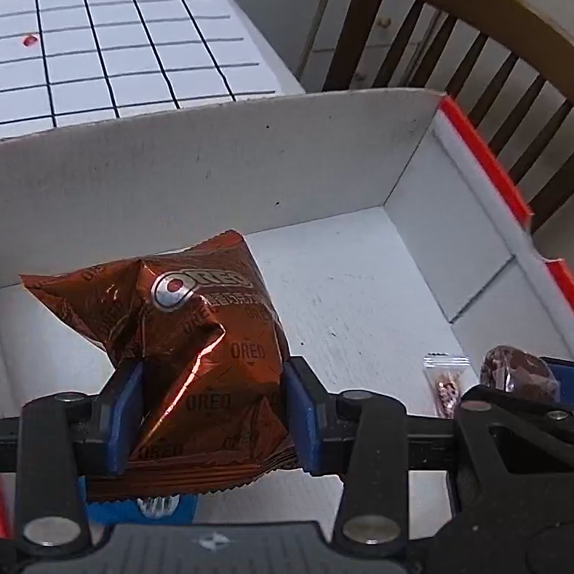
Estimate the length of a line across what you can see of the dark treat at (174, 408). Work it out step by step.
Actual size ≈ 6.4 cm
Edge pixels: (142, 258), (192, 492)
Size in the image = √((192 - 142)² + (492 - 258)²) = 239 px
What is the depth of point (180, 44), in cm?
46.5
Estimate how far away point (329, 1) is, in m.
0.854
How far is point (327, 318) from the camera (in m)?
0.327
